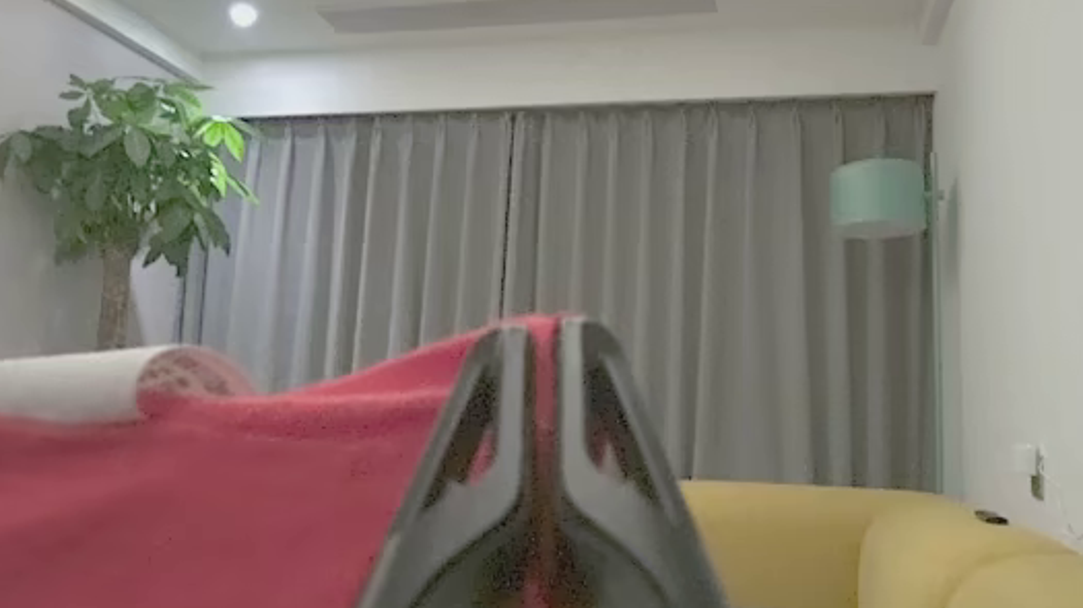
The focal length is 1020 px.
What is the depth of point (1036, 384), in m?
2.104
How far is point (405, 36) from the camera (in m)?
4.087
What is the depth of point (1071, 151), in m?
1.858
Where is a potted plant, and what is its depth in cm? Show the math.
Position in the image: (133, 165)
Edges: (56, 244), (212, 115)
Apparent span = sqrt((212 - 56)^2 + (244 - 115)^2) = 202 px
Real span ≈ 67.6 cm
Depth = focal length * real span / apparent span = 1020 * 67.6 / 202 = 341.3 cm
